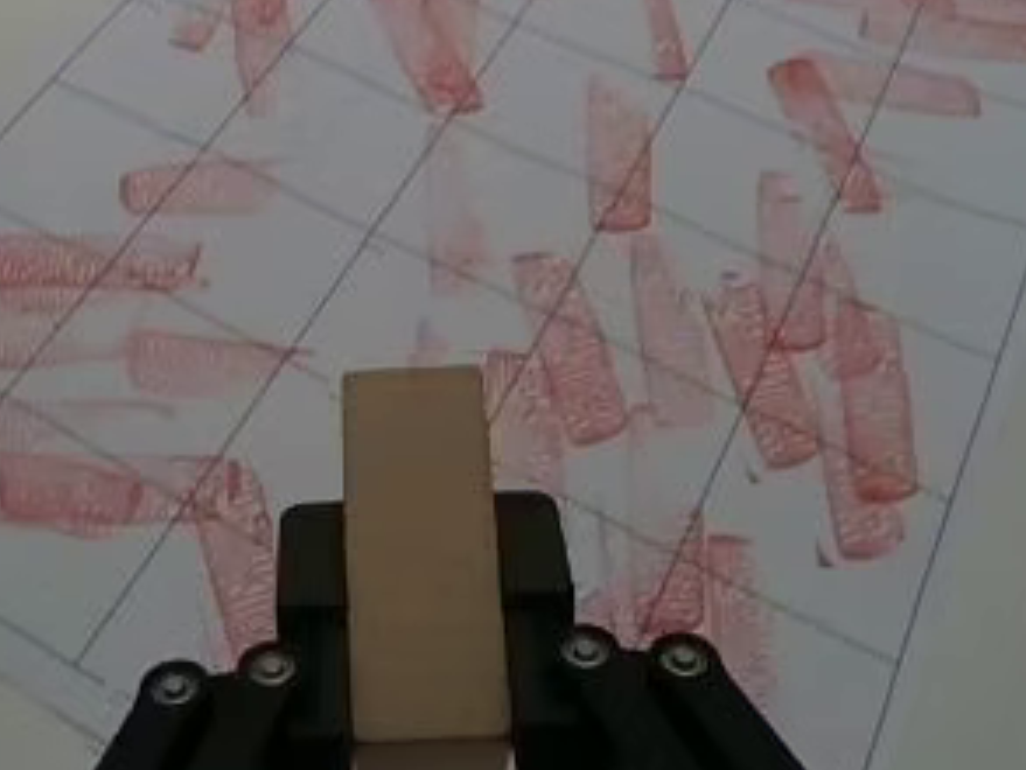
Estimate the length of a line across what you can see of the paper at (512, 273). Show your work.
Actual size ~ 20.7 cm
Endpoints: (20, 108), (976, 430)
Size in pixels = sqrt((976 - 20)**2 + (430 - 108)**2) = 1009 px
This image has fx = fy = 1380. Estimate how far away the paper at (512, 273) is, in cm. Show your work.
Depth = focal length * actual size / size in pixels = 1380 * 20.7 / 1009 = 28.3 cm
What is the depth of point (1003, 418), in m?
0.262
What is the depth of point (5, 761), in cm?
23.0
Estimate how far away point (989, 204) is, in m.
0.287
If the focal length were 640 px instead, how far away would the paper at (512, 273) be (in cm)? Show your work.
Depth = focal length * actual size / size in pixels = 640 * 20.7 / 1009 = 13.1 cm
